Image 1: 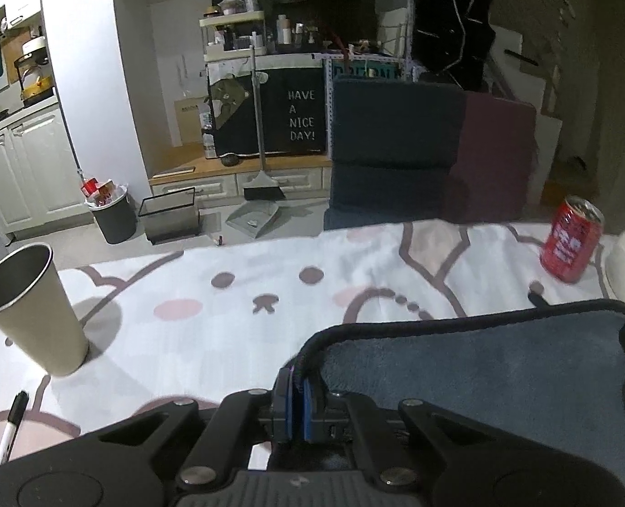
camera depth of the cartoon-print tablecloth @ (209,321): 0.29m
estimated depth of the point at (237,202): 1.90m
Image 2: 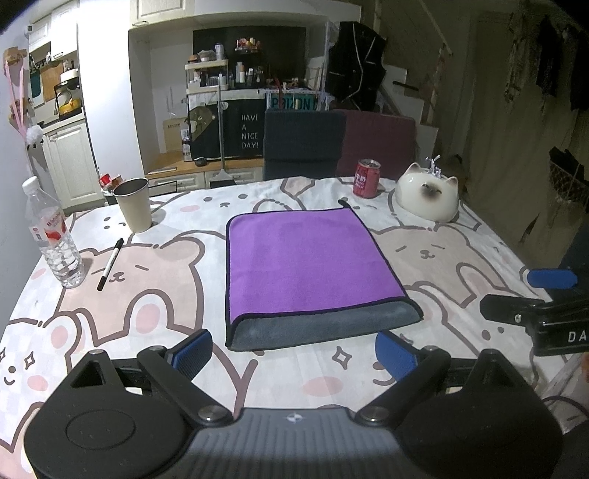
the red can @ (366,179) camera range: 0.65m
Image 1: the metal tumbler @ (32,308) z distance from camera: 0.18m
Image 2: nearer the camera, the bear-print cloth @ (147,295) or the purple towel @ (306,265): the bear-print cloth
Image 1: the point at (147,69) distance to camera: 1.65m
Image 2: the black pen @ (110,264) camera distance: 0.45m
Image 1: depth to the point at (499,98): 1.43m
